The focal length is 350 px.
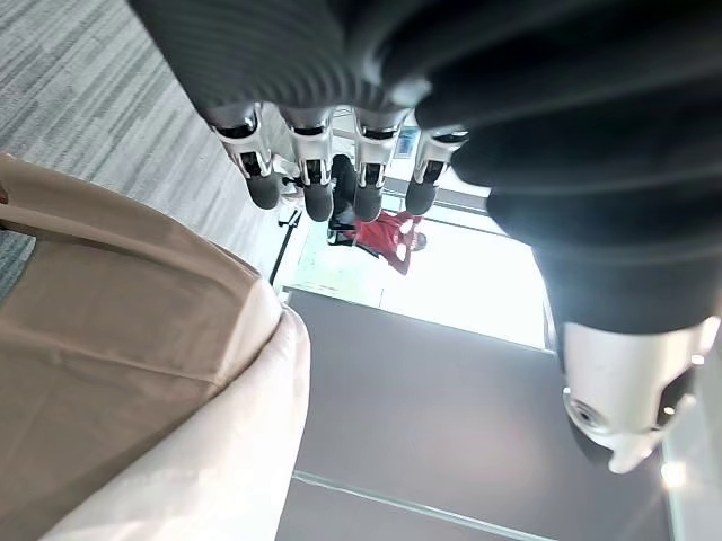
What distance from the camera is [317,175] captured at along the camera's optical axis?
156mm

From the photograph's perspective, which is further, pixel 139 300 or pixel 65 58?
pixel 65 58

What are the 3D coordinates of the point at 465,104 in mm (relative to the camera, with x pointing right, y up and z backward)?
(19, 36, -67)

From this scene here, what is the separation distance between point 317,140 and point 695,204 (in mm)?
116

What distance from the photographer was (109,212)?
0.556m

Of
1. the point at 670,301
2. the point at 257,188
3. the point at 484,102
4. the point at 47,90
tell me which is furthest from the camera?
the point at 47,90

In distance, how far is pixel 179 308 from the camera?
1.714ft

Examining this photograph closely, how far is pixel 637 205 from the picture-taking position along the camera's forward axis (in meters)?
0.072

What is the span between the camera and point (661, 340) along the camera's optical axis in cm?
9.6

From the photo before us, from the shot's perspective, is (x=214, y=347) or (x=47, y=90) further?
(x=47, y=90)

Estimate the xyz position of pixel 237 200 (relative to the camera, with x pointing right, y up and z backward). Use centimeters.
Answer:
(-63.5, 44.1, -171.6)

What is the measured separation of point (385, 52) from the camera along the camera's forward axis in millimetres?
65

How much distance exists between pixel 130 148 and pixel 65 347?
2.326 ft

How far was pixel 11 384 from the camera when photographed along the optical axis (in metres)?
0.430

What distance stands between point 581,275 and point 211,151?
154.7 centimetres

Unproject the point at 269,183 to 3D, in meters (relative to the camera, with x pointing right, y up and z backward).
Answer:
(-0.041, 0.045, -0.147)

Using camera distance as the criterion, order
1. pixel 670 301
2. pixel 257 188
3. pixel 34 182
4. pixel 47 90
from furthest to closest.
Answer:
pixel 47 90 → pixel 34 182 → pixel 257 188 → pixel 670 301

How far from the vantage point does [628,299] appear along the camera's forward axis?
0.292 ft

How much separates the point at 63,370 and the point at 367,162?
1.667ft

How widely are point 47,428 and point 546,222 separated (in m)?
0.578

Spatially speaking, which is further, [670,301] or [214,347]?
[214,347]

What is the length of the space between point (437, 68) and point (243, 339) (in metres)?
0.544

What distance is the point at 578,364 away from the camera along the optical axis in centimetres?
12.4
